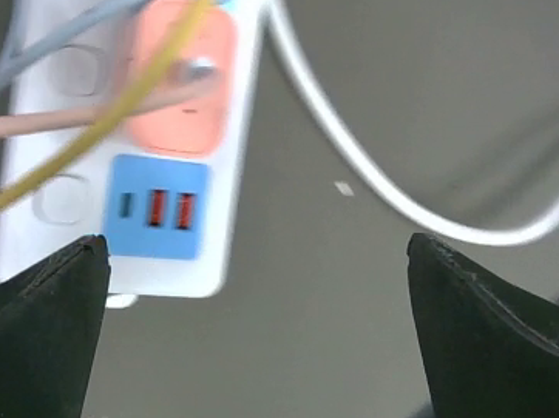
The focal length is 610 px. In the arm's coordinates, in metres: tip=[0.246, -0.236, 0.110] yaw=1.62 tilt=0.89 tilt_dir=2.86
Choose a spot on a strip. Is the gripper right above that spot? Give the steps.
Strip: at (53, 33)
Where the gripper would land: (189, 219)
Offset right in the image ≈ -0.044 m
Offset up in the image ≈ 0.061 m
Image right, in the arm's axes = (cos(yaw), sin(yaw)) = (cos(1.62), sin(1.62)) = (-0.049, 0.999)
Image up, in the arm's axes = (-sin(yaw), cos(yaw)) = (-0.999, -0.049)
Move = offset right * image right + offset up * image up = -0.044 * (-0.049, 0.999) + 0.061 * (-0.999, -0.049) = (-0.059, -0.047) m
New position = tip + move = (0.246, -0.236) + (-0.059, -0.047) = (0.187, -0.283) m
Distance to move = sqrt((-0.059)^2 + (-0.047)^2) = 0.075 m
Lined up (within 0.02 m)? 0.075 >= 0.02, so no
